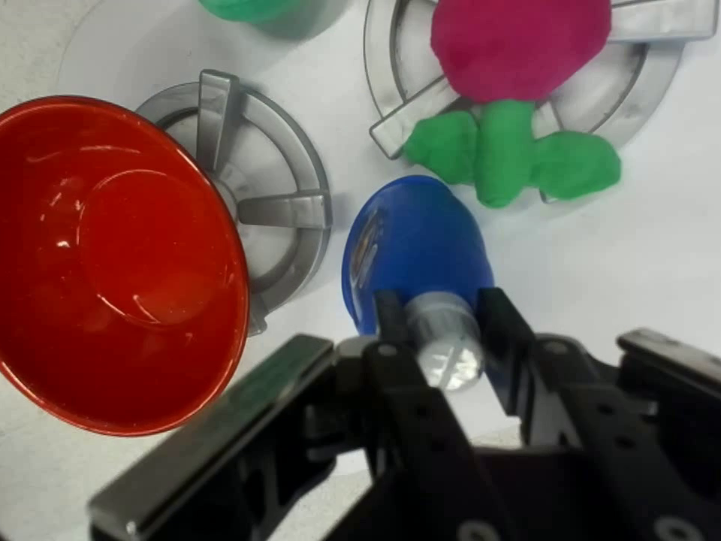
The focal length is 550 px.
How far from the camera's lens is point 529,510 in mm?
83

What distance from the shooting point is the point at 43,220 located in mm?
289

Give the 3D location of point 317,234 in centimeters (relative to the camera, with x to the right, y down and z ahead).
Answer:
(-2.3, -1.9, 29.2)

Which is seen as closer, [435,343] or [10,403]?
[435,343]

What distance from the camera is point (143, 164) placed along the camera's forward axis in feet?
0.924

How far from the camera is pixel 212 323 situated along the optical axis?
11.23 inches

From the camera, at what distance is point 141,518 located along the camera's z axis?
0.079 metres

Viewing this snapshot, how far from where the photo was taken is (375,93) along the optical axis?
26.5 centimetres

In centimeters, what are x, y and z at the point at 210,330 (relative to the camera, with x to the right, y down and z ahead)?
(-7.8, 3.1, 28.4)

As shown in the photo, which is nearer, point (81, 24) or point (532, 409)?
point (532, 409)

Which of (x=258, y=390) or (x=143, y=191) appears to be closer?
(x=258, y=390)

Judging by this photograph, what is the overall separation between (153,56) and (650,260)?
0.273 metres

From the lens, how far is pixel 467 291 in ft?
0.573

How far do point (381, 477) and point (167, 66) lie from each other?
273mm

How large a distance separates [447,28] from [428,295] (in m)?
0.107

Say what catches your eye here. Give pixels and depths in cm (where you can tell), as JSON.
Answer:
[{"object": "green ball", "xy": [250, 7]}, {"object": "tabletop", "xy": [701, 256], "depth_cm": 25.1}, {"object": "red bowl", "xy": [96, 264], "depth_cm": 30.8}, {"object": "blue bottle", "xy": [423, 233], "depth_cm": 19.7}, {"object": "leafy pink toy", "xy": [520, 51], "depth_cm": 19.8}]

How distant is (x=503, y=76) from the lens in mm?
206
